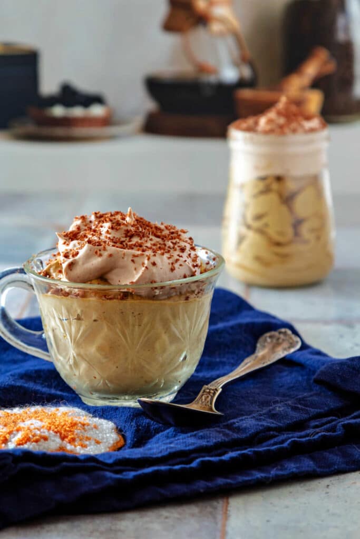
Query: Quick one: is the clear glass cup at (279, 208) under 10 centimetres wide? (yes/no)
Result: Yes
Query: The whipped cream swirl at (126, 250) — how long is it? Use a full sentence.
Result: At its longest, the whipped cream swirl at (126, 250) measures roughly 7 centimetres.
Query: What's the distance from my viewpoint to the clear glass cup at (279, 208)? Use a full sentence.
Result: From where the picture was taken, the clear glass cup at (279, 208) is about 77 centimetres away.
